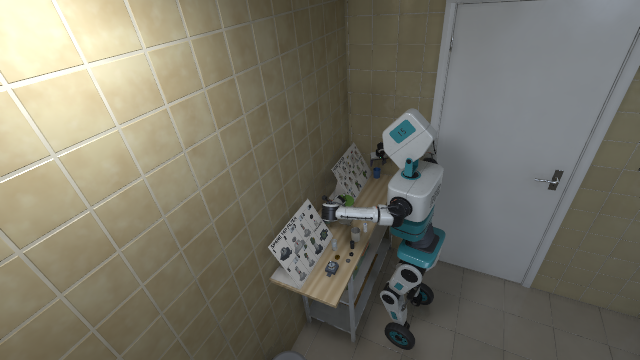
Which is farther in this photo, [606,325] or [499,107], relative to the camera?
[606,325]

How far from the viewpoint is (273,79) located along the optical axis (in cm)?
136.7

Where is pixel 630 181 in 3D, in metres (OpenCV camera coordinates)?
(1.754, 0.008, 1.687)

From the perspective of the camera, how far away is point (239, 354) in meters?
1.55

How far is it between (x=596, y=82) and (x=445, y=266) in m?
1.69

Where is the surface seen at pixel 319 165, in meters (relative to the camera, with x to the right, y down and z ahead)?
(-0.003, -0.096, 1.981)

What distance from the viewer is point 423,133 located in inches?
53.55

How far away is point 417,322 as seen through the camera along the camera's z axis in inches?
87.42

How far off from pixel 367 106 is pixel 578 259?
1812mm

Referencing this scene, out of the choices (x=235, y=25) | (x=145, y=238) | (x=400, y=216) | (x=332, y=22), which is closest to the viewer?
(x=145, y=238)

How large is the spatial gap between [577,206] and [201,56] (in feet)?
7.49

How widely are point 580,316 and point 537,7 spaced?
6.932 ft

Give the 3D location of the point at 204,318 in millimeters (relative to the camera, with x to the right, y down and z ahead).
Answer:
(-485, 581, 1254)

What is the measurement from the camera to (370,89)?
2.08m

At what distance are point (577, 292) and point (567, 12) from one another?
1951mm

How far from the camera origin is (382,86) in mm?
2032

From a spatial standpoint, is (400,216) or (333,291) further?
(333,291)

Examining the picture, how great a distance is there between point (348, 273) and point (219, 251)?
0.73 m

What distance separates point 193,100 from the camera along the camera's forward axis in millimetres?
1001

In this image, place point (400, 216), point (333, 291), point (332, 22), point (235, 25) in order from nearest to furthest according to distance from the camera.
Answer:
point (235, 25) → point (400, 216) → point (333, 291) → point (332, 22)

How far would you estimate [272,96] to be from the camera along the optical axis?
1.38 meters

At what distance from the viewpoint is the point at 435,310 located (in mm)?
2284

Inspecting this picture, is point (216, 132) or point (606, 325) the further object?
point (606, 325)
